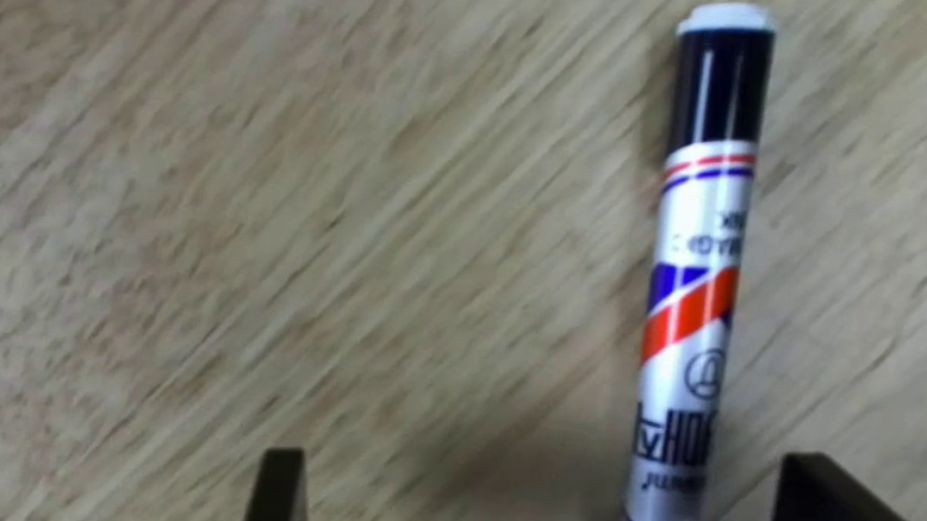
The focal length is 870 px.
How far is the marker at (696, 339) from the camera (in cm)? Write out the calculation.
Physical size ≈ 1.5 cm
Edge pixels: (643, 333), (727, 343)
Apparent size = √((727 − 643)² + (343 − 333)²) = 85 px
Depth = focal length × physical size / apparent size = 870 × 1.5 / 85 = 15.4 cm
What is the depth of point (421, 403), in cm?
17.5
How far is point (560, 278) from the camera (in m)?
0.170
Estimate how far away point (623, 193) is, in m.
0.166
